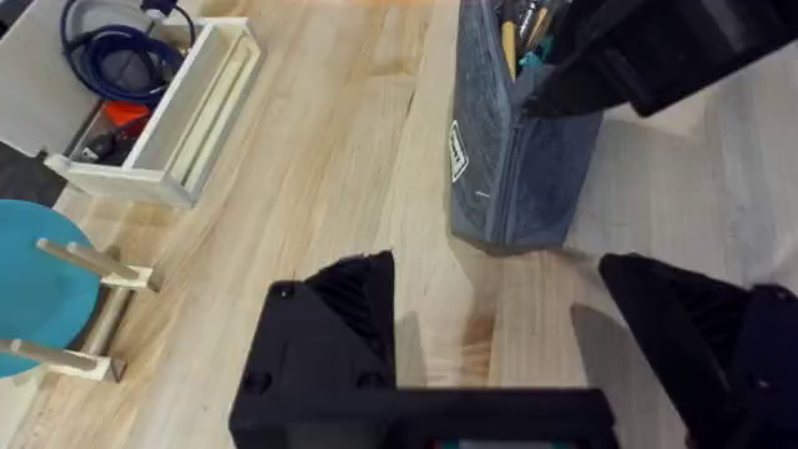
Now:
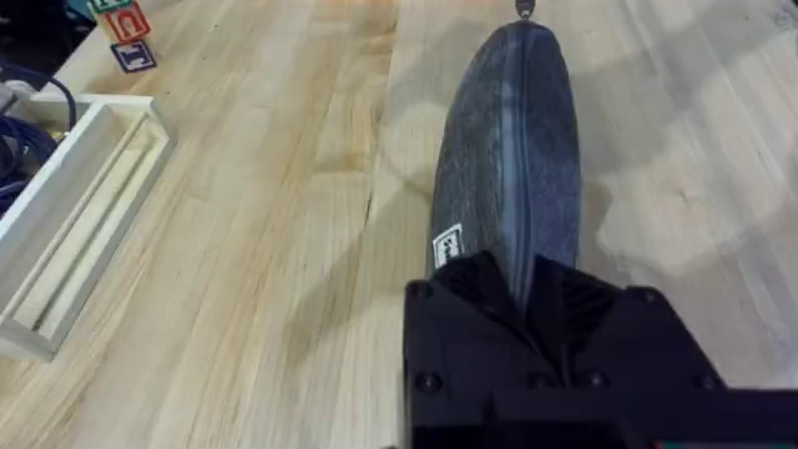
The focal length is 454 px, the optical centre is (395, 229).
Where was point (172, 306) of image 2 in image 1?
[267, 174]
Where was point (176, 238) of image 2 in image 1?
[268, 128]
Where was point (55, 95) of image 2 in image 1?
[179, 19]
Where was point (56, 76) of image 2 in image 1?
[179, 4]
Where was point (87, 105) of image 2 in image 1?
[202, 26]
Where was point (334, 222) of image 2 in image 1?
[383, 114]
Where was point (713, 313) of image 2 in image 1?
[683, 183]
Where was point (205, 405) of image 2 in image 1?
[289, 236]
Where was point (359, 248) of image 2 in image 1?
[400, 134]
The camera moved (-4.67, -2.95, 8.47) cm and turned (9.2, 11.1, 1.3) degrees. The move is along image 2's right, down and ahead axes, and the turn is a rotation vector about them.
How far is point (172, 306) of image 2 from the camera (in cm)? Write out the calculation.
Match in image 1: (267, 174)
Lens distortion: small
Corrected for the turn = (267, 174) rotated by (-9.2, -11.1, -1.3) degrees = (166, 250)
Shift in y = 250 - 306 = -56 px
Pixels from centre = 250 - 229 = 21 px
Depth = (focal length * move down - pixels from centre * move ahead) / shift = (454 * (-2.95) - 21 * 8.47) / (-56) = (-1339.3 - 177.87) / (-56) = -1517.17 / (-56) = 27.1 cm
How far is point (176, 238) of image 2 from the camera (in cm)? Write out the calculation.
Match in image 1: (268, 128)
Lens distortion: small
Corrected for the turn = (268, 128) rotated by (-9.2, -11.1, -1.3) degrees = (169, 202)
Shift in y = 202 - 238 = -36 px
Pixels from centre = 202 - 229 = -27 px
Depth = (focal length * move down - pixels from centre * move ahead) / shift = (454 * (-2.95) - (-27) * 8.47) / (-36) = (-1339.3 - (-228.69)) / (-36) = -1110.61 / (-36) = 30.9 cm
